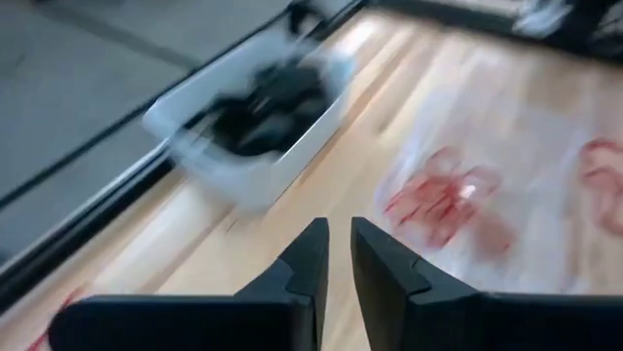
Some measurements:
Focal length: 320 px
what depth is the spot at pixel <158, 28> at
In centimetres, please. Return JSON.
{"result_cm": 247.0}
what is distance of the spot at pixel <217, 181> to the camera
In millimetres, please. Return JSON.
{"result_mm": 306}
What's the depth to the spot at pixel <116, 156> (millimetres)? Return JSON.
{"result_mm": 1587}
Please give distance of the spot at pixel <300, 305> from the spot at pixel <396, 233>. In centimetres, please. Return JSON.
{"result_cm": 28.0}
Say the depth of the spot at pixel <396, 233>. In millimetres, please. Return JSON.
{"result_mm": 304}
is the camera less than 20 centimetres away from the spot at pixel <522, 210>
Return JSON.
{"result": false}
